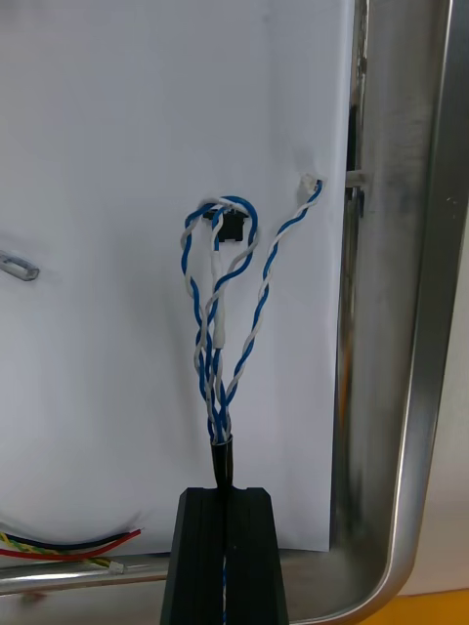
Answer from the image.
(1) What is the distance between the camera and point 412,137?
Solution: It's roughly 9.7 cm from the lens.
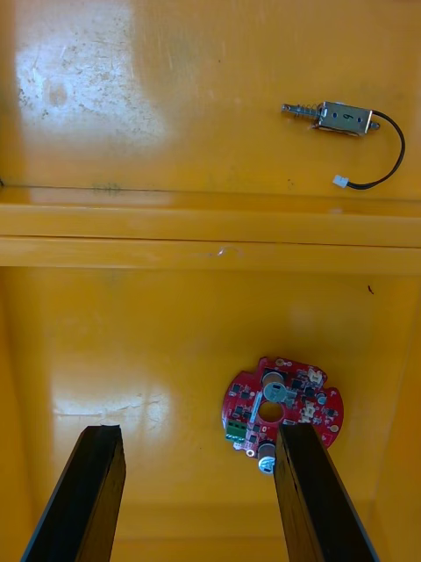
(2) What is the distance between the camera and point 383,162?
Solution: It's roughly 22.5 cm from the lens.
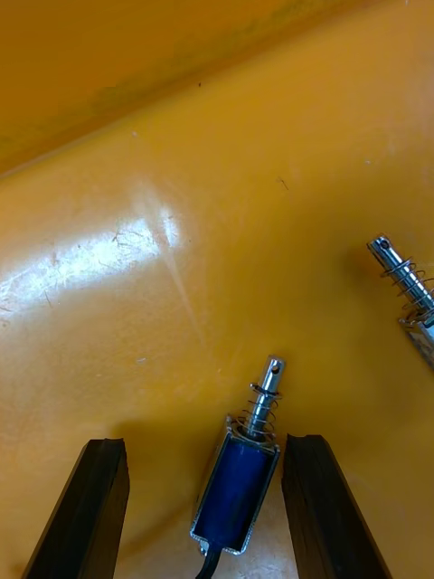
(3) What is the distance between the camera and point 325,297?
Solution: It's roughly 10.3 cm from the lens.
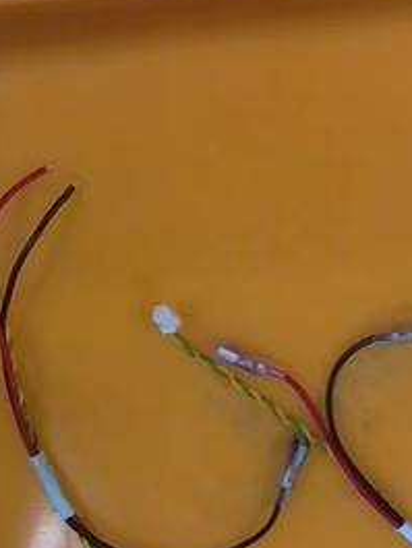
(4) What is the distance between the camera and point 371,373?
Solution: It's roughly 24.7 cm from the lens.
